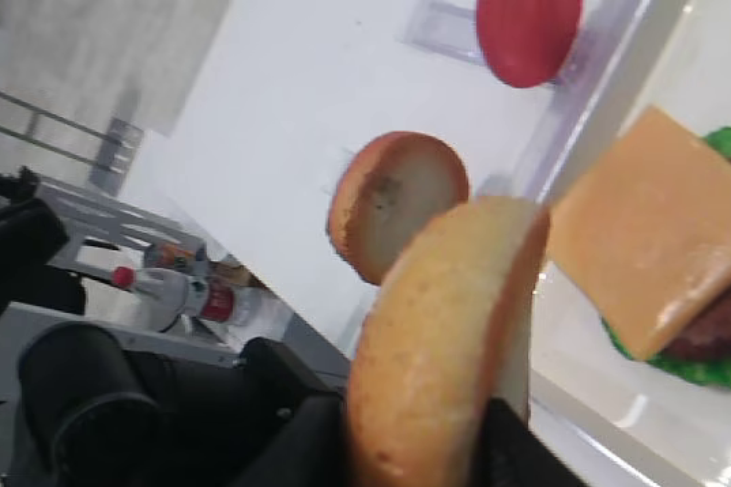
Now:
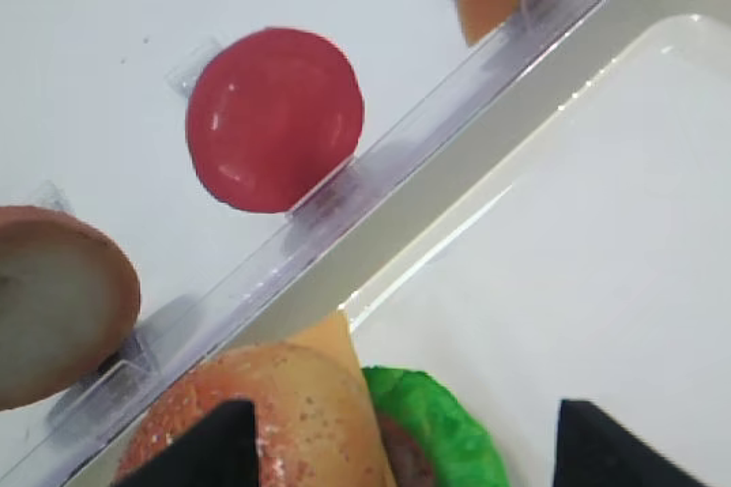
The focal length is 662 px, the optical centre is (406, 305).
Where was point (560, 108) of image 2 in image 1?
out of view
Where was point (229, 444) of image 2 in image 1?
on the gripper
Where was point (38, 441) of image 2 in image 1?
hidden
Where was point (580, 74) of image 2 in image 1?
out of view
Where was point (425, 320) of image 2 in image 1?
[694, 107]
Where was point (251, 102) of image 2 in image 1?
out of view
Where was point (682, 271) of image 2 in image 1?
out of view
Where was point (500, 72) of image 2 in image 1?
out of view
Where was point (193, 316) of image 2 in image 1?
[501, 186]
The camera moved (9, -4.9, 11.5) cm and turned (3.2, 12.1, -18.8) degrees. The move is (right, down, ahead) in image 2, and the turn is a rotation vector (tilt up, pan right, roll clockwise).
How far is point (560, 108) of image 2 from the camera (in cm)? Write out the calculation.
Match in image 1: out of view, so can't triangulate
Depth by eye ≈ 29.4 cm
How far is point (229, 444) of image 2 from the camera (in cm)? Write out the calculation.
Match in image 1: it moves with the camera, so can't triangulate
Depth by eye ≈ 10.3 cm
